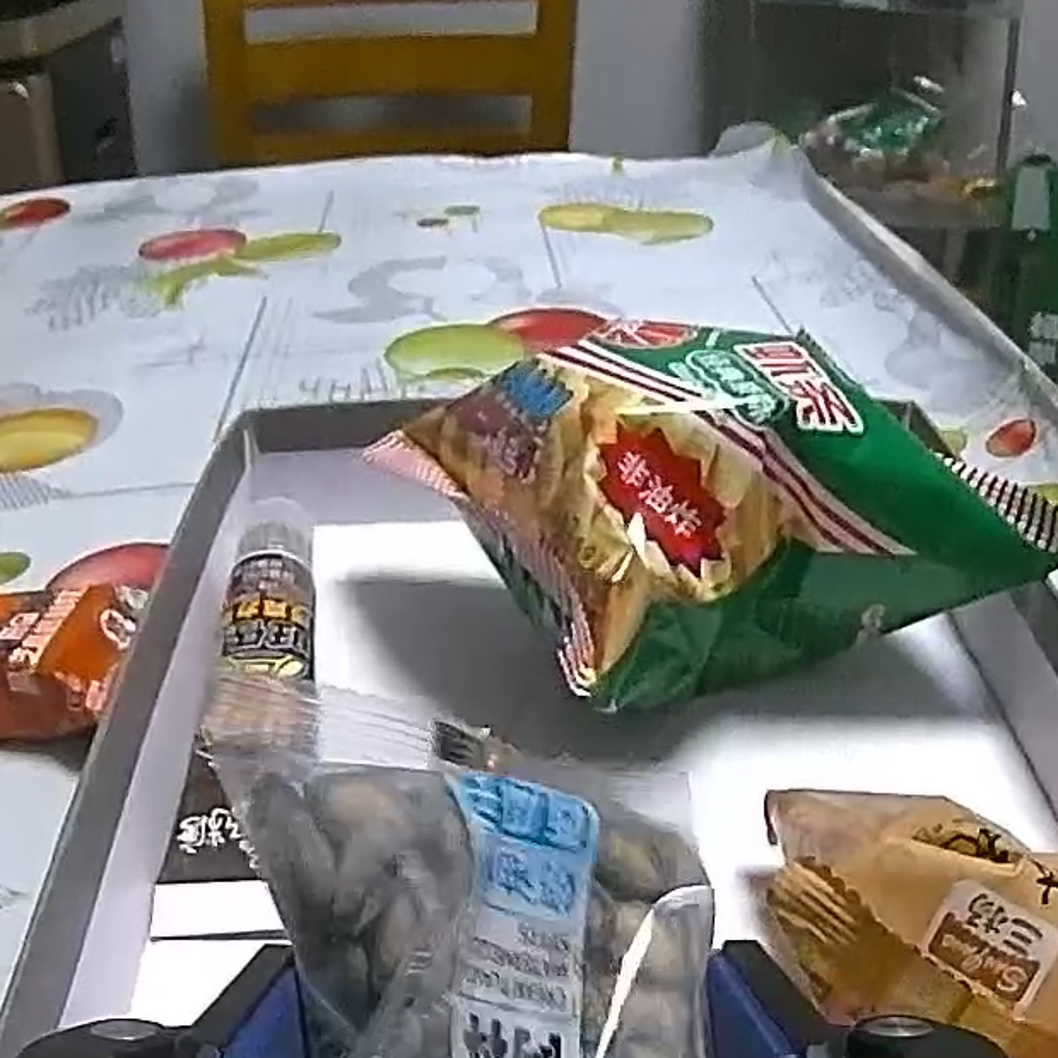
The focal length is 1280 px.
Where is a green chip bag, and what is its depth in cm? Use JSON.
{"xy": [708, 503], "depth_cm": 24.6}
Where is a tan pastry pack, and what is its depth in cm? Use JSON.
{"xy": [949, 923], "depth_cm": 17.3}
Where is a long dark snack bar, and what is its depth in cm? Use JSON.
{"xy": [260, 607], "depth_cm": 28.9}
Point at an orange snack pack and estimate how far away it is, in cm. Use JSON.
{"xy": [24, 655], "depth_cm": 27.7}
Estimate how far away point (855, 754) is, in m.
0.27
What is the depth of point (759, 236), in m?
0.58
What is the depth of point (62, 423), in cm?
43.6
